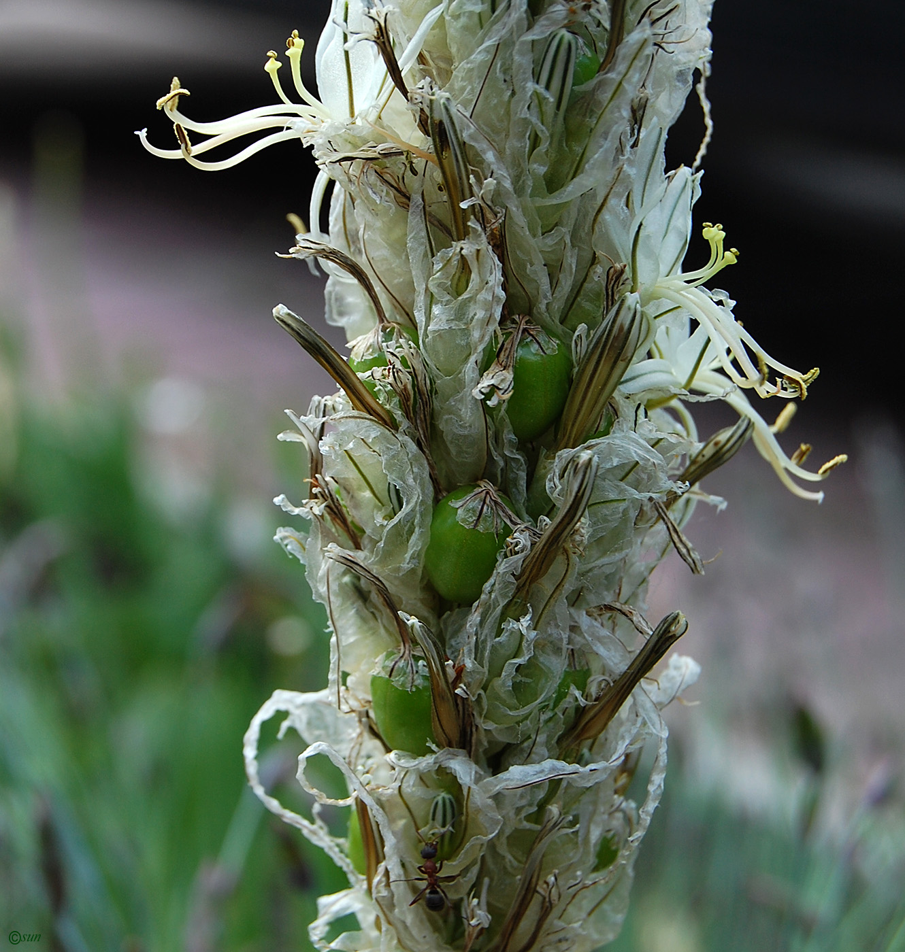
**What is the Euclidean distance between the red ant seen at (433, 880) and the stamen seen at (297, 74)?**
71mm

